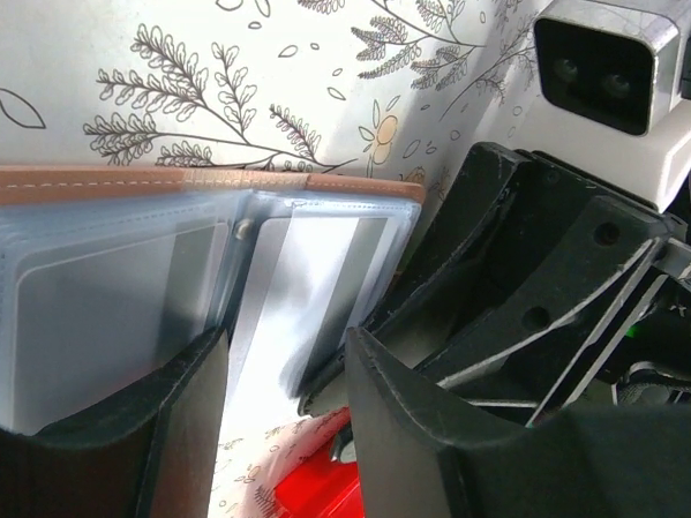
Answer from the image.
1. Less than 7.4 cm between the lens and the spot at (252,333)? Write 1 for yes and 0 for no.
0
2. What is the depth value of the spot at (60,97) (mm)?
84 mm
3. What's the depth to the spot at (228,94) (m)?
0.112 m
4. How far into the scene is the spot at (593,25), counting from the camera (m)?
0.156 m
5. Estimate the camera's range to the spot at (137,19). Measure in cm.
8.8 cm
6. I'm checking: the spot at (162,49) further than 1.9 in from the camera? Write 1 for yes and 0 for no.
1
